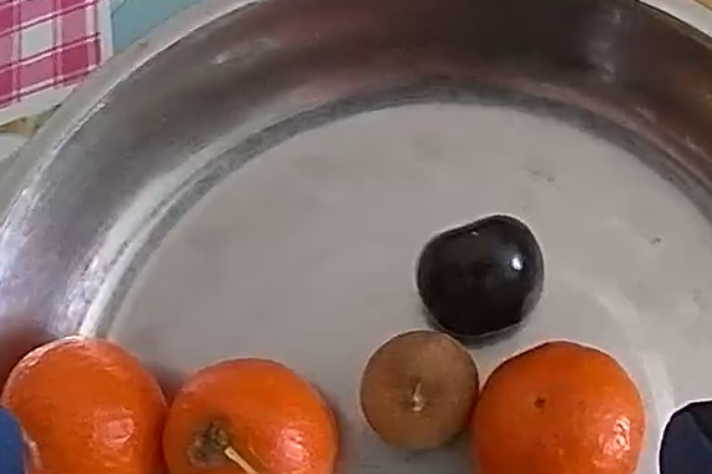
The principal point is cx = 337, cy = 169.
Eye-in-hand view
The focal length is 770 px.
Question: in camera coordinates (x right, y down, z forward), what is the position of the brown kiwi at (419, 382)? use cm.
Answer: (1.7, 4.0, 15.4)

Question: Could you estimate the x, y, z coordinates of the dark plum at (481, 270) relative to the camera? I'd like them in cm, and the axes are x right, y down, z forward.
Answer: (3.1, 1.7, 15.9)

